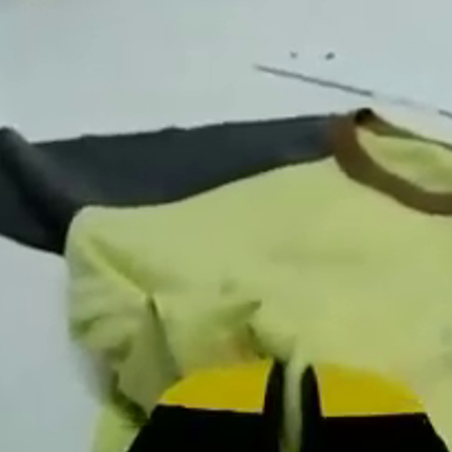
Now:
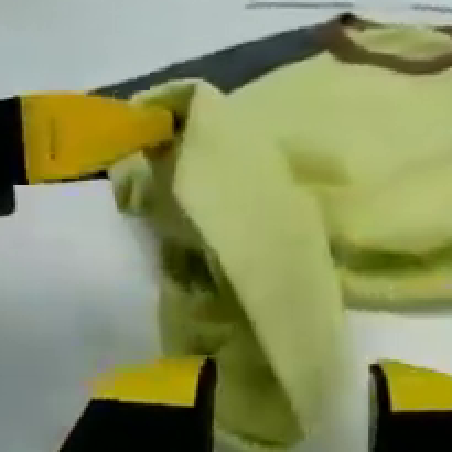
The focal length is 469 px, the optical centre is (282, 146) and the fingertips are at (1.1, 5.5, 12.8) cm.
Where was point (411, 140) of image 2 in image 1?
[403, 308]
